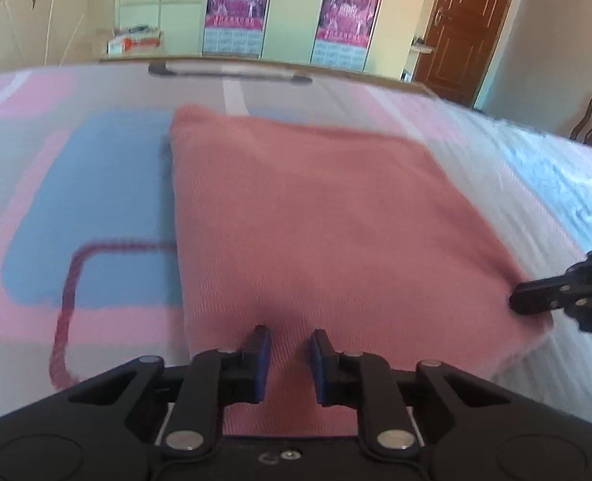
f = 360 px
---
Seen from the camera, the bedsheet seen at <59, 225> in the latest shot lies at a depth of 212 mm.
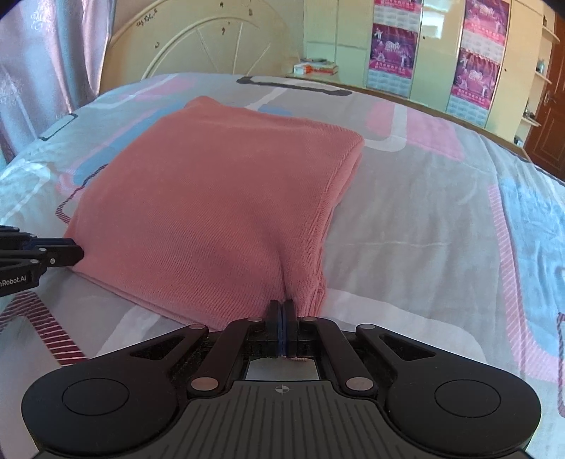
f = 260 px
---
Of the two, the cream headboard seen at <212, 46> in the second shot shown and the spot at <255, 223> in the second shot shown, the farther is the cream headboard seen at <212, 46> in the second shot shown.
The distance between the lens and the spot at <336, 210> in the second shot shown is 223 mm.
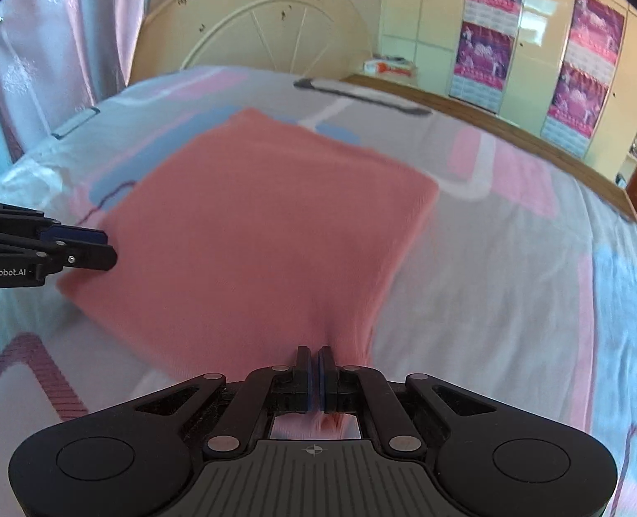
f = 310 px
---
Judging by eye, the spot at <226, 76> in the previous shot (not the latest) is 544 mm from the camera.
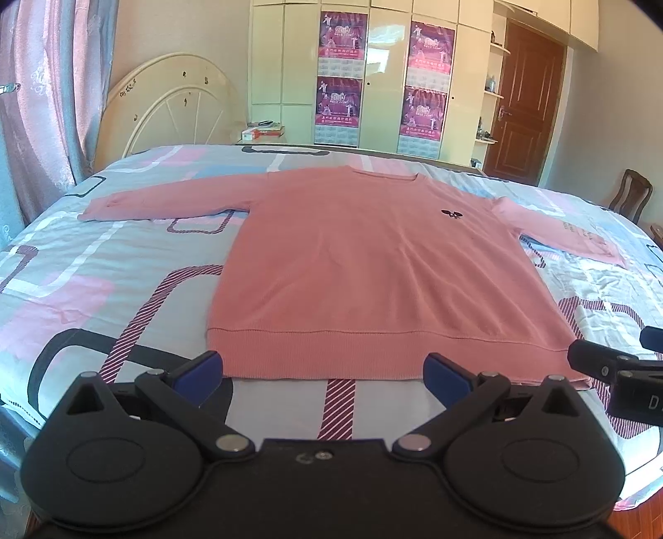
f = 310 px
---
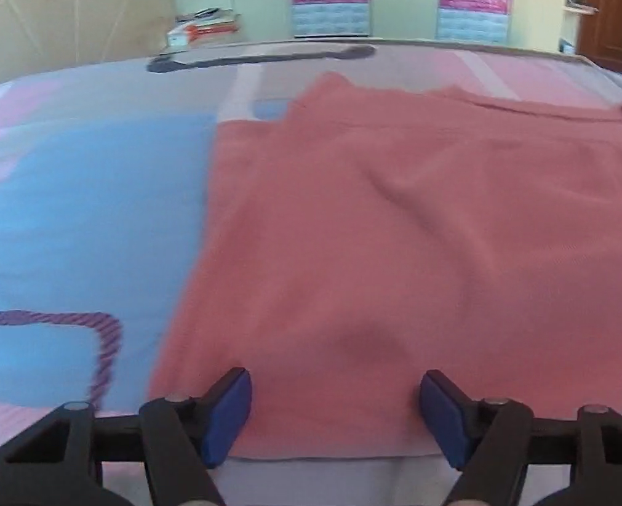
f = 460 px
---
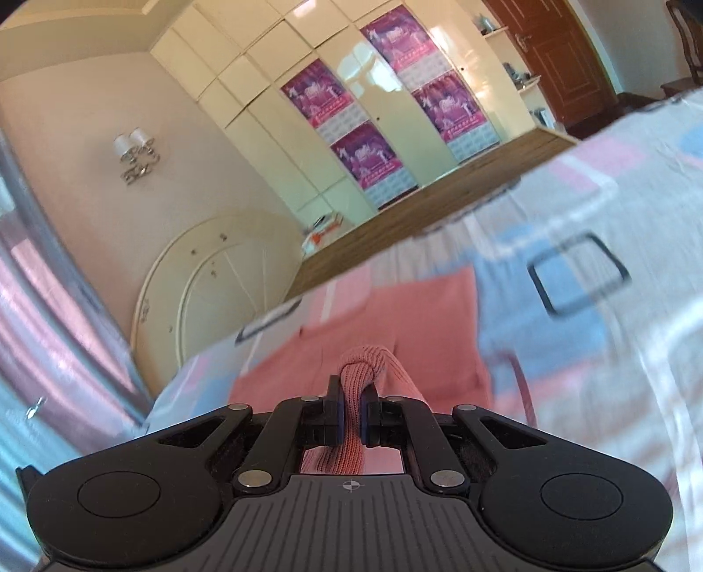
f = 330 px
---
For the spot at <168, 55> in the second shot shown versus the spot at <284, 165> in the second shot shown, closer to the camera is the spot at <284, 165> in the second shot shown.
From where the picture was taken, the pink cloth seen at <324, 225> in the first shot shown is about 206 mm away.
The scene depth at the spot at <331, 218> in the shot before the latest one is 226 mm.
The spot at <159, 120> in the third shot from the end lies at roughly 1171 mm from the camera.
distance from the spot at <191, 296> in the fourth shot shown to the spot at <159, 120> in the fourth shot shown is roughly 1298 mm
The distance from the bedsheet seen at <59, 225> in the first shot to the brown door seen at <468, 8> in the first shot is 3680 mm.
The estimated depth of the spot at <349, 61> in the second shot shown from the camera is 1915 mm.
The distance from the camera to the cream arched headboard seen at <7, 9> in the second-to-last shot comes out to 837 mm.
